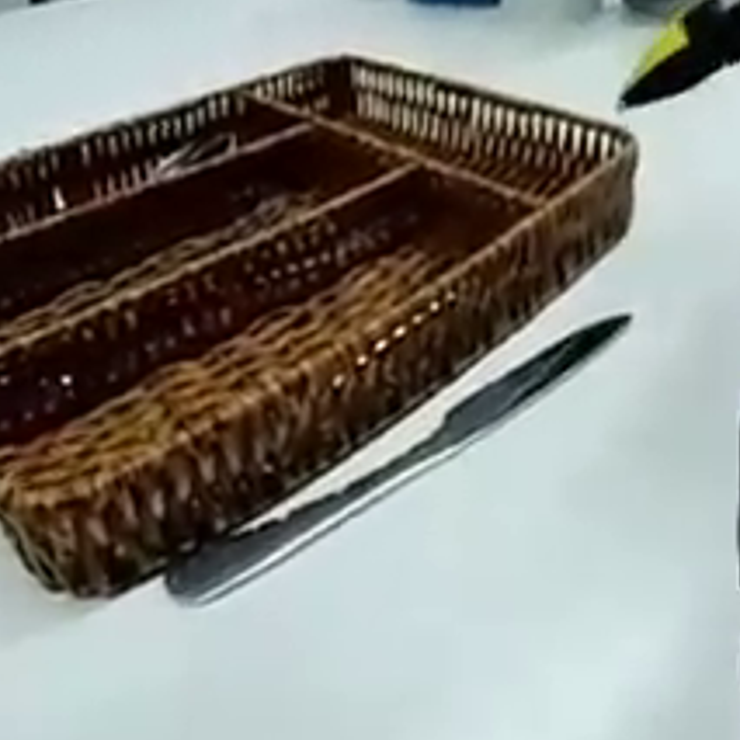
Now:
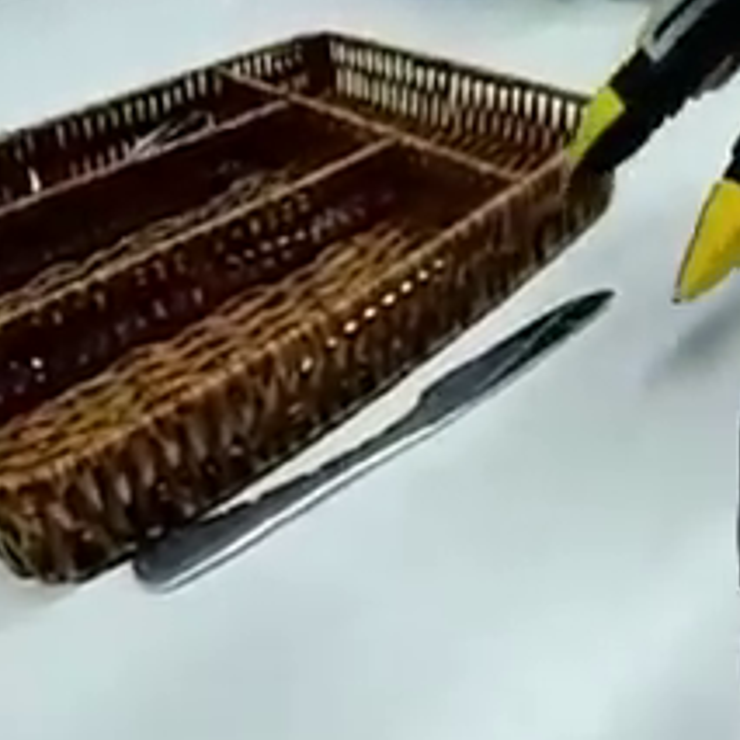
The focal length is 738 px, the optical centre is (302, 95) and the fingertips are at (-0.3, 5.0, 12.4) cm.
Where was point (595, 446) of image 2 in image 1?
[614, 467]
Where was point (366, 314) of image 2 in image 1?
[396, 333]
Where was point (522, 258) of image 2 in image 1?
[544, 282]
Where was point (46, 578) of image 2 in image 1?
[78, 592]
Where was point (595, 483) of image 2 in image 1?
[614, 502]
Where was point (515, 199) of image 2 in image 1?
[539, 224]
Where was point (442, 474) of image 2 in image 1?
[467, 493]
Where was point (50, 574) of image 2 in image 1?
[82, 588]
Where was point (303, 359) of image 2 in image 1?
[335, 378]
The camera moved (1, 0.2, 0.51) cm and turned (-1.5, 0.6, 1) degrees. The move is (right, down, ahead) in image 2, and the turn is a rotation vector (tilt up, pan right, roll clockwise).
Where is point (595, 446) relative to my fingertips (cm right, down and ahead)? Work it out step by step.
Match in image 1: (614, 467)
Lens distortion: too large to triangulate
Depth ≈ 22.5 cm
Right of the camera ≈ 10.4 cm
Down from the camera ≈ 12.4 cm
From the fingertips = (right, down, depth) − fingertips = (10.4, 12.4, 22.5) − (-0.3, 5.0, 12.4) = (10.7, 7.4, 10.1) cm
Would the fingertips close on that exact spot? no
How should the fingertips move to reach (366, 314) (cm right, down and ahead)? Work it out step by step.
Match in image 1: (396, 333)
Lens distortion: too large to triangulate
Depth ≈ 24.9 cm
Right of the camera ≈ 2.2 cm
Down from the camera ≈ 7.6 cm
From the fingertips = (right, down, depth) − fingertips = (2.2, 7.6, 24.9) − (-0.3, 5.0, 12.4) = (2.5, 2.6, 12.5) cm
Would the fingertips close on that exact spot? no
